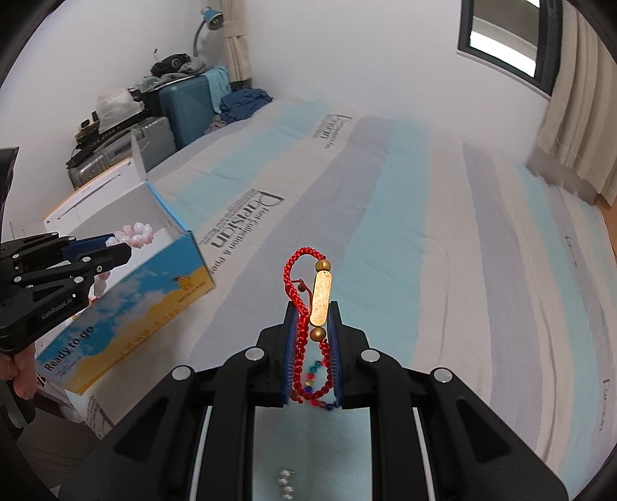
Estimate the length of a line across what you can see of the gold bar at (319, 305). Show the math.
Physical size ≈ 2.9 cm
Opposite edges: (317, 326), (324, 270)
Size in pixels = √((324 − 317)² + (326 − 270)²) = 56 px
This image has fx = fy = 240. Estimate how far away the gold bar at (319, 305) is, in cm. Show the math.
Depth = focal length × physical size / size in pixels = 240 × 2.9 / 56 = 12.4 cm
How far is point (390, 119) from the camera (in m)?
0.905
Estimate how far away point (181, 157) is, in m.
0.699
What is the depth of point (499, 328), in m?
0.311
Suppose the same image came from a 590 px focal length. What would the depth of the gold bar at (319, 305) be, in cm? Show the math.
Depth = focal length × physical size / size in pixels = 590 × 2.9 / 56 = 30.6 cm
